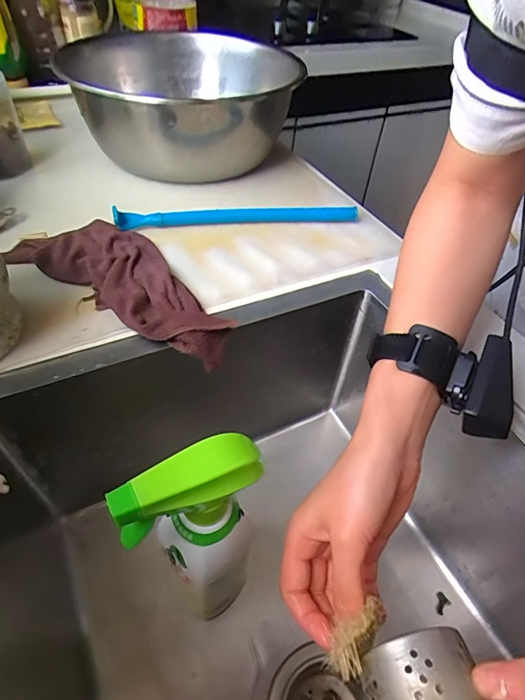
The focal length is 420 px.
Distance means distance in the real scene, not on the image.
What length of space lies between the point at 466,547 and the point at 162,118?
63.5cm

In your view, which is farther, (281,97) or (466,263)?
(281,97)

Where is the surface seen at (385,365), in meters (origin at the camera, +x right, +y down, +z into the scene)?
(0.086, 0.011, 0.297)

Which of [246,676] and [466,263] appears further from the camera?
[246,676]

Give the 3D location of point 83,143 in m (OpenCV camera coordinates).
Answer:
(-0.273, -0.315, 0.644)

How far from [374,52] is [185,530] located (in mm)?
1629

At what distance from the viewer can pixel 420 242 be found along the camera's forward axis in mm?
321

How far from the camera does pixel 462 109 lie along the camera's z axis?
0.269 m

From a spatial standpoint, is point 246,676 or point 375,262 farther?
point 375,262

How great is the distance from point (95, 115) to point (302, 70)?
0.871ft

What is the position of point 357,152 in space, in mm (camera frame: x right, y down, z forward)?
(320, -668, 1429)

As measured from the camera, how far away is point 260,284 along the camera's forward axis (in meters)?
0.419

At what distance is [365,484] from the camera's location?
260 millimetres

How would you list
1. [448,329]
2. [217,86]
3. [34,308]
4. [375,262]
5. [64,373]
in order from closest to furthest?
[448,329], [64,373], [34,308], [375,262], [217,86]

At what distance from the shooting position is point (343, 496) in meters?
0.261

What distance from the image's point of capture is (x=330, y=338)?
468 millimetres

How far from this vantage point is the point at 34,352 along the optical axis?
13.24 inches

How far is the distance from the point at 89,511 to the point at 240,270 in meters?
0.297

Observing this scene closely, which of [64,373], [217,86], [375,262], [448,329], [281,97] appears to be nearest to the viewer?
[448,329]

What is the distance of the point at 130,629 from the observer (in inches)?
15.49

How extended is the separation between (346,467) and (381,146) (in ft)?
4.878

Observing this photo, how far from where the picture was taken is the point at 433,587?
0.425 meters

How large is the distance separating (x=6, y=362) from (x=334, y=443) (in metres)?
0.377
